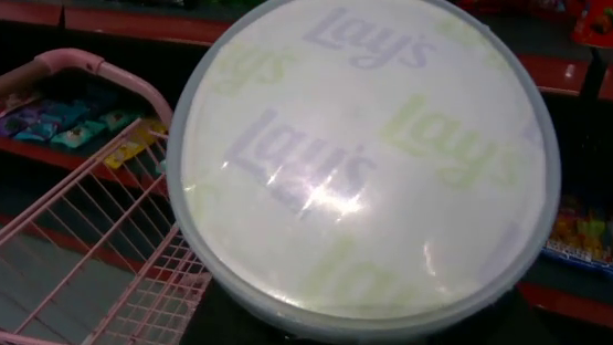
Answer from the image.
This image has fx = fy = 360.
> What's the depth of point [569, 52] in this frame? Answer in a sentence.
The distance from the camera to point [569, 52] is 44.1cm.
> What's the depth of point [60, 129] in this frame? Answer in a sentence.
The distance from the camera to point [60, 129] is 127.0cm.
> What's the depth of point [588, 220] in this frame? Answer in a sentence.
The distance from the camera to point [588, 220] is 70.3cm.
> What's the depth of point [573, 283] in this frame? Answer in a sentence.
The distance from the camera to point [573, 283] is 63.3cm.
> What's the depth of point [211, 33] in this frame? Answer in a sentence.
The distance from the camera to point [211, 33] is 58.7cm.
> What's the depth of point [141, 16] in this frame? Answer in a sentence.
The distance from the camera to point [141, 16] is 64.4cm.
